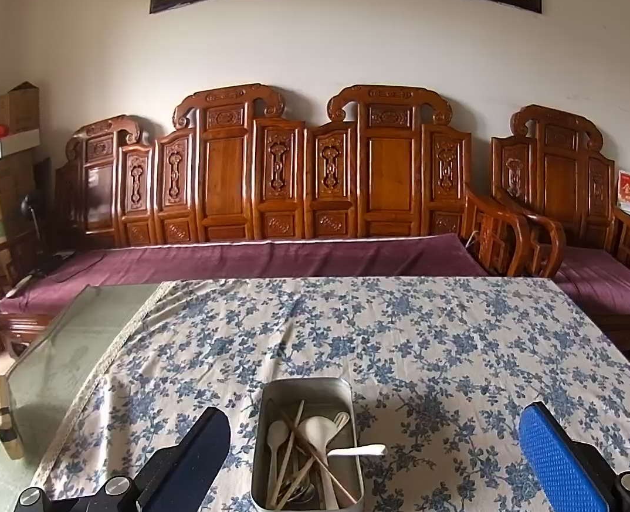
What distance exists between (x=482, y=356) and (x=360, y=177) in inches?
40.77

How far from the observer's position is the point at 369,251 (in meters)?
1.341

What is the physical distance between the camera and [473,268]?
1172mm

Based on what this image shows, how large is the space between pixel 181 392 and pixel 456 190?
52.13 inches

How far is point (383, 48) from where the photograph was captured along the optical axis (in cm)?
137.0

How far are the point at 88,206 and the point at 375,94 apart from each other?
59.02 inches

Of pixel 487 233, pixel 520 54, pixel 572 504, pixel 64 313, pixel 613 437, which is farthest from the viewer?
pixel 520 54

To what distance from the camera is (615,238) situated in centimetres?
130.6

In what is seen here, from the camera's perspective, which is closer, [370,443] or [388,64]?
[370,443]

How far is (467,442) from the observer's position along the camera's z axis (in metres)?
0.410

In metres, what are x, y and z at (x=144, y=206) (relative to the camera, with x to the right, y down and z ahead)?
(-0.819, -0.254, 1.586)

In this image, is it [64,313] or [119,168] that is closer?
[64,313]

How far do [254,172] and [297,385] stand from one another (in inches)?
46.67

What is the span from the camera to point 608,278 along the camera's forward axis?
1.031m

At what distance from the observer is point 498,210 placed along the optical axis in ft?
3.536

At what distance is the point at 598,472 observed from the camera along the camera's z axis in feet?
0.179

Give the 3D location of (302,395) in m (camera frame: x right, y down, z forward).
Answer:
(-0.021, 0.200, 0.494)

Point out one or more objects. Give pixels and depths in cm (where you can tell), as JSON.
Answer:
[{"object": "small block", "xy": [7, 407]}, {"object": "blue-flowered cloth", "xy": [433, 353], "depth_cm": 60.1}, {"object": "bench", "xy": [229, 260], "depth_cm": 134.0}]
